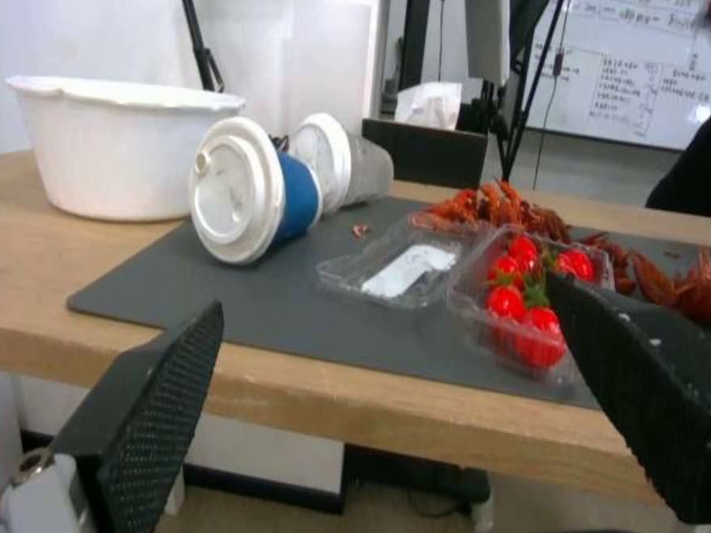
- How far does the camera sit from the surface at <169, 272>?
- 11.9 inches
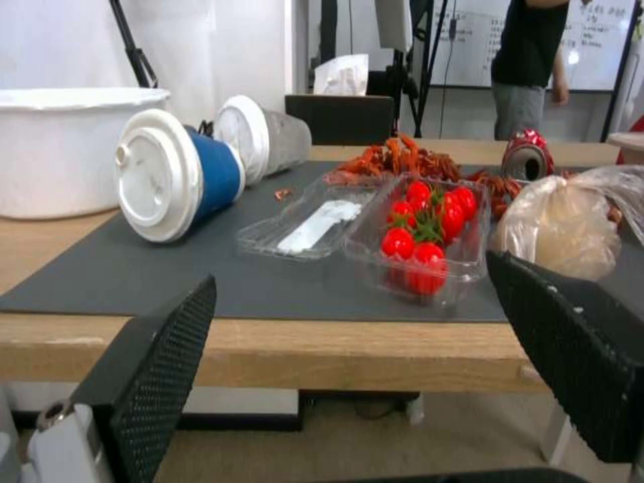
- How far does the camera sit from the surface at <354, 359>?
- 7.8 inches
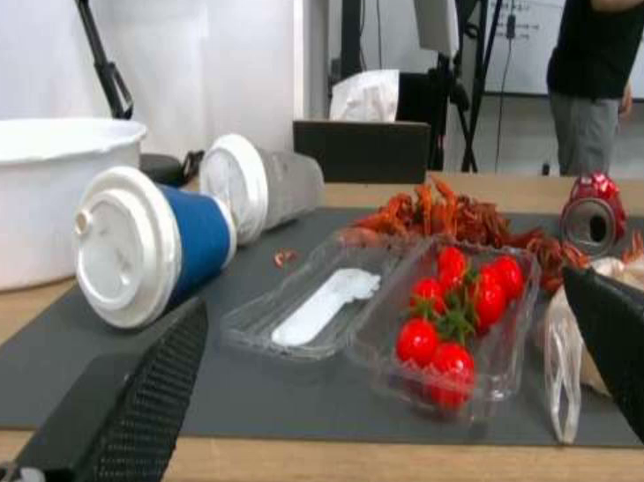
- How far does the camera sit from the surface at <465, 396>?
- 8.9 inches
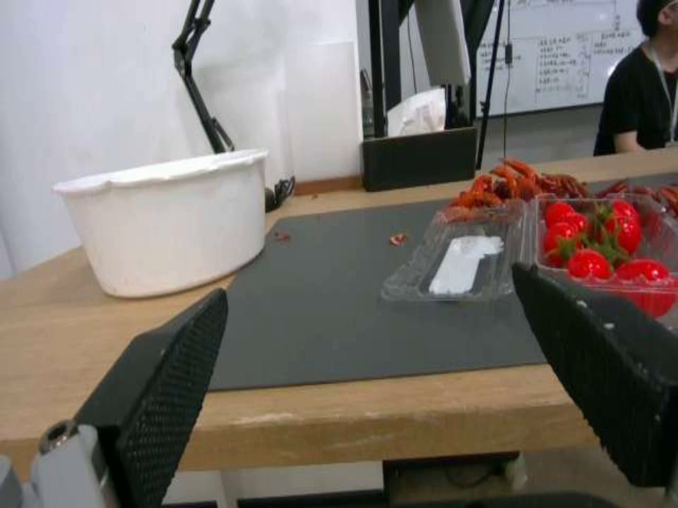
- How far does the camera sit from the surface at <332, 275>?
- 13.5 inches
